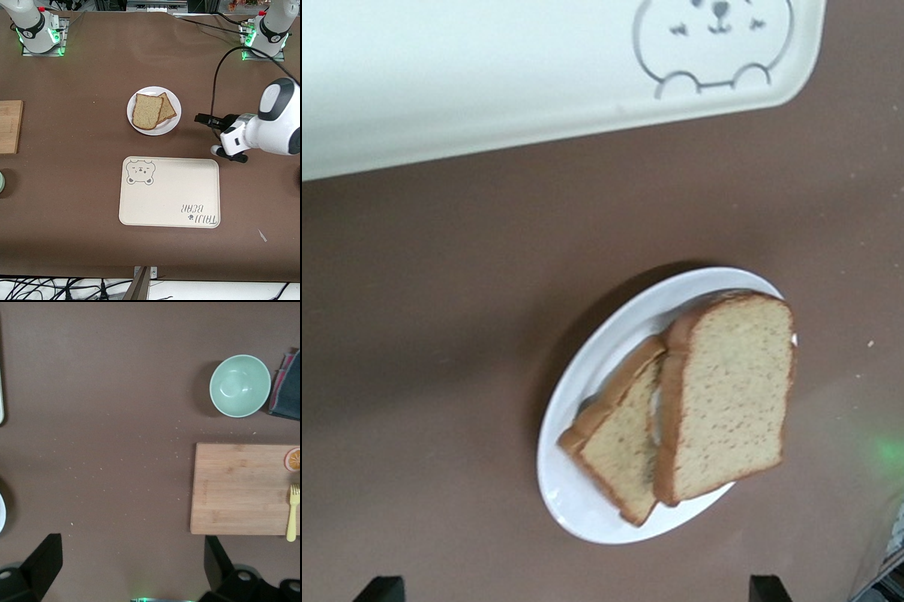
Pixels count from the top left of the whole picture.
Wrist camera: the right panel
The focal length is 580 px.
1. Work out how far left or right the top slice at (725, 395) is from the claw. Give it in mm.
For the fingers to line up with the top slice at (725, 395), the hand should shift 83 millimeters to the right.
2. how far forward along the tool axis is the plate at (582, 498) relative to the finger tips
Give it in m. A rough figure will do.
Measured along the approach axis, the fingertips are short of the plate at (582, 498) by 0.24 meters.
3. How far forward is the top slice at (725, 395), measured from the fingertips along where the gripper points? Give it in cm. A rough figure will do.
Along where the gripper points, the separation between its tips and the top slice at (725, 395) is 23 centimeters.
